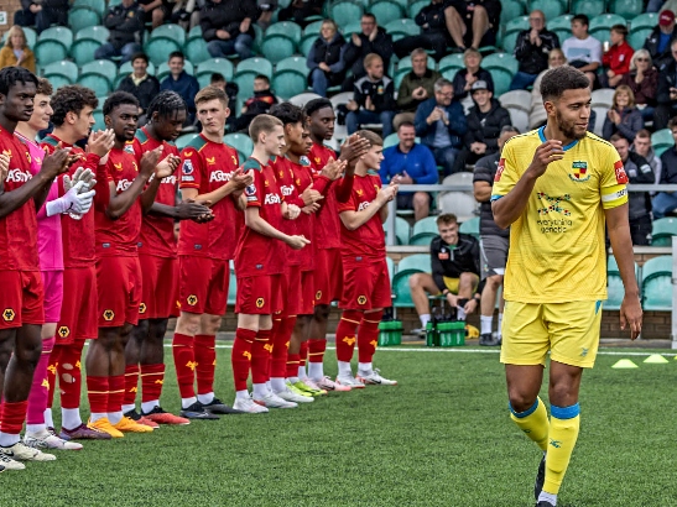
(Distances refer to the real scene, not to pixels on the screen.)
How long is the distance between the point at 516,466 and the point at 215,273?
3192 mm

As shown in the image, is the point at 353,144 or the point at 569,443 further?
the point at 353,144

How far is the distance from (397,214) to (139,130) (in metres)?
8.67

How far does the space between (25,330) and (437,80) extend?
11.8 metres

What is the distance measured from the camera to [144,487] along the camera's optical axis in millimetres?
6658

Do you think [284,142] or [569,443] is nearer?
[569,443]

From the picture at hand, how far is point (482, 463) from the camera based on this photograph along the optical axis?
24.4ft

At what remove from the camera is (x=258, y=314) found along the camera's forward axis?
10062mm

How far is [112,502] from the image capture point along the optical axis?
6.26 meters

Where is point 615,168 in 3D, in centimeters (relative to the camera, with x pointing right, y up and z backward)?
(129, 39, -620)

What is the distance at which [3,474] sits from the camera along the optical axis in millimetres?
7106

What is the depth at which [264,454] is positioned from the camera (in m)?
7.79

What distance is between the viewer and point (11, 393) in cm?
754

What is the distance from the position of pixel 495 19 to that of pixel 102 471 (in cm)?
1438

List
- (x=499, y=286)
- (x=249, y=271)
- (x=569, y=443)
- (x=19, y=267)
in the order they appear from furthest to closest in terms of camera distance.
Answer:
1. (x=499, y=286)
2. (x=249, y=271)
3. (x=19, y=267)
4. (x=569, y=443)

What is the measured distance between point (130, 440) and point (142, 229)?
155 cm

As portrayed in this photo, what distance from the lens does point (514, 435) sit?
8487 mm

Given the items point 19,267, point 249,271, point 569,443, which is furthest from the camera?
point 249,271

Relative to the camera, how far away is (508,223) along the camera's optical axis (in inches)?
243

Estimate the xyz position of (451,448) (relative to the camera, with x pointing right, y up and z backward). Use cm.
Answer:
(68, -117, -798)

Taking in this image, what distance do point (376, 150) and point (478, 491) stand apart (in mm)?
5444

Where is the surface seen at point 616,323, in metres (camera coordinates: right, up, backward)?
(3.51, -0.88, -16.77)
